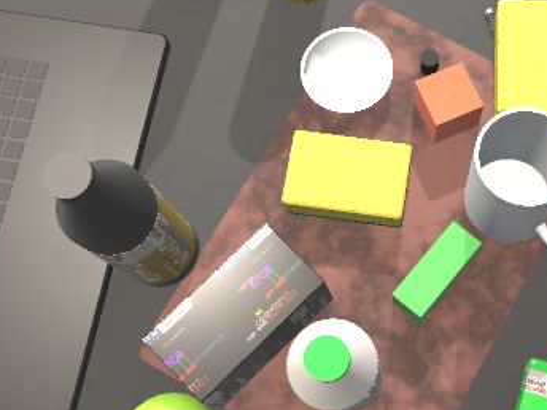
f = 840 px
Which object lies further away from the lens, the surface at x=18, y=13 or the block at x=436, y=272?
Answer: The surface at x=18, y=13, it's more distant.
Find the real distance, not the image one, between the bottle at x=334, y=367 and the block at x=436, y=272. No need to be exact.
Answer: Looks like 6 inches.
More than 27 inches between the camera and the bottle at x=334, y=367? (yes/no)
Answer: no
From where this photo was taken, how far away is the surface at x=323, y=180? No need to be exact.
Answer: Its depth is about 27 inches.
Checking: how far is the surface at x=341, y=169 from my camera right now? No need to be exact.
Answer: I'd estimate 27 inches.
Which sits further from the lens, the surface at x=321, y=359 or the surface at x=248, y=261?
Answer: The more distant is the surface at x=248, y=261.
